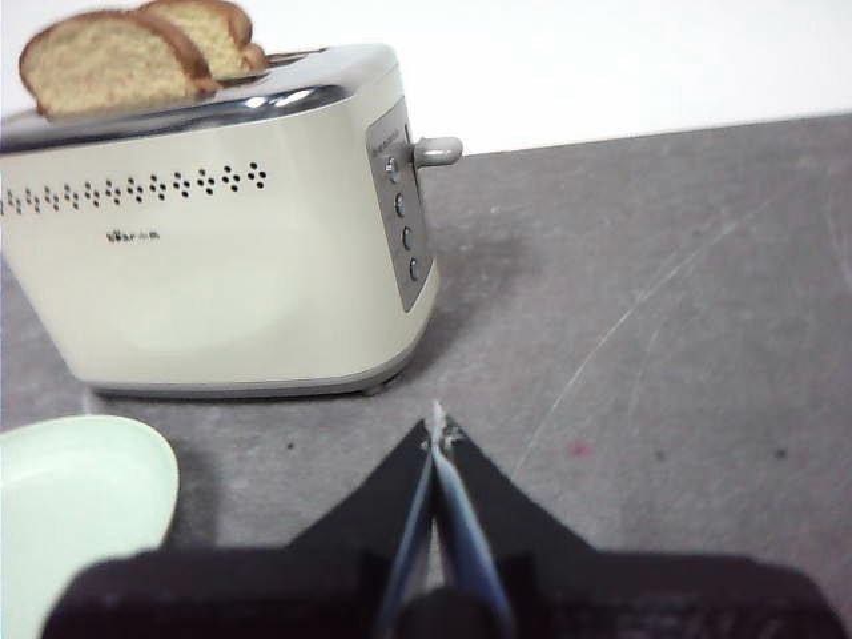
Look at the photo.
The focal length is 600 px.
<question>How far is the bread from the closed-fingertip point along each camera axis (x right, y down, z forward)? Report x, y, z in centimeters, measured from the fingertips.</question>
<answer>-17.0, -15.5, 17.1</answer>
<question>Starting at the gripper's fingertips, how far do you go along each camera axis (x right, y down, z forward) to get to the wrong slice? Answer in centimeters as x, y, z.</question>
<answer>-13.2, -19.7, 22.3</answer>
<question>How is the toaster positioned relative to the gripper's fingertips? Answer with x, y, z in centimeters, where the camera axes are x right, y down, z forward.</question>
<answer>-11.6, -6.6, 17.7</answer>
